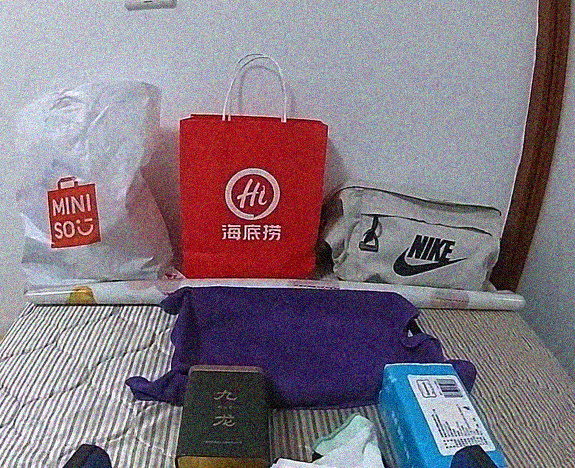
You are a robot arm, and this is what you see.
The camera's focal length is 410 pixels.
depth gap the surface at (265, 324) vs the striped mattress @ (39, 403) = 18.8 centimetres.
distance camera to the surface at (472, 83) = 74.5 centimetres.
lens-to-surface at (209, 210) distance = 64.3 centimetres.
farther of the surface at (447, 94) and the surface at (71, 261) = The surface at (447, 94).
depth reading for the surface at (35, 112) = 52.5 centimetres.
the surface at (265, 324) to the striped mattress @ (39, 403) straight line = 32.9 centimetres.
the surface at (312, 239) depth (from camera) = 68.5 centimetres.
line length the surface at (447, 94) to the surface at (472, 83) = 6.8 centimetres.
